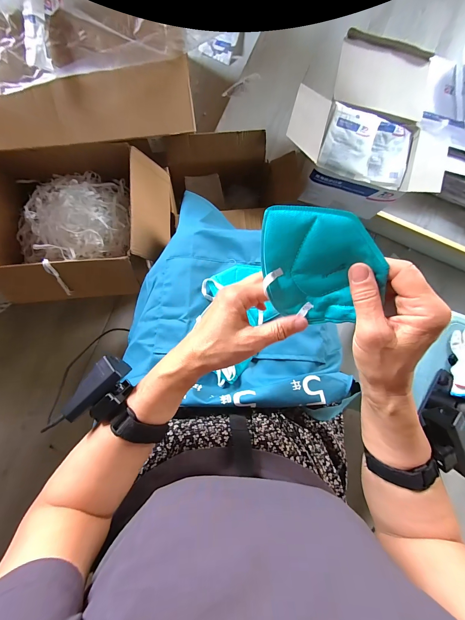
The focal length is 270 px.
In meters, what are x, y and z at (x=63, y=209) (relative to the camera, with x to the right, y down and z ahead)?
(-0.370, -0.220, 0.588)

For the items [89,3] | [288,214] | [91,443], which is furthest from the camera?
[89,3]

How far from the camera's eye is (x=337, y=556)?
199 mm

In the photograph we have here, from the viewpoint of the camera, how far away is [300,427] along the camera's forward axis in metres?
0.401

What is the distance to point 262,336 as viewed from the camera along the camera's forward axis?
26.0 centimetres

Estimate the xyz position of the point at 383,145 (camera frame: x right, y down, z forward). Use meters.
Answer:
(0.405, -0.439, 0.719)

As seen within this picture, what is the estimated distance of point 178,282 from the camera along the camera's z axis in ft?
1.463

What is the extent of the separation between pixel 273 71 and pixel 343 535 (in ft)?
3.756

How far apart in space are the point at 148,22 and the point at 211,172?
1.273 feet

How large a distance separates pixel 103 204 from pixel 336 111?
0.632 metres

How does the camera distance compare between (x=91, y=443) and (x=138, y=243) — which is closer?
(x=91, y=443)

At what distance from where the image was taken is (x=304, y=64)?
87.6 centimetres

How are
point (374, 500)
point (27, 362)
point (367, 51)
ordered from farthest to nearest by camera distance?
point (27, 362)
point (367, 51)
point (374, 500)

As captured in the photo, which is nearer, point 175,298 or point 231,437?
point 231,437

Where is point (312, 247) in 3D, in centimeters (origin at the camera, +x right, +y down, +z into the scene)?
(7.1, -5.5, 23.8)

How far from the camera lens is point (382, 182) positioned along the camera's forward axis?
726 millimetres

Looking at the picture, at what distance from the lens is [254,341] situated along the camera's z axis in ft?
0.849

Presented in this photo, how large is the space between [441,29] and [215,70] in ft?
2.519

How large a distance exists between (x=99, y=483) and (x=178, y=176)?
0.801 metres

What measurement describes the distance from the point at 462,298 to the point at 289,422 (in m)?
1.031

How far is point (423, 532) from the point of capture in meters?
0.280

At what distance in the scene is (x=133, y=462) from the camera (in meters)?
0.287

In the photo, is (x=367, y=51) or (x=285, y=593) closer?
(x=285, y=593)
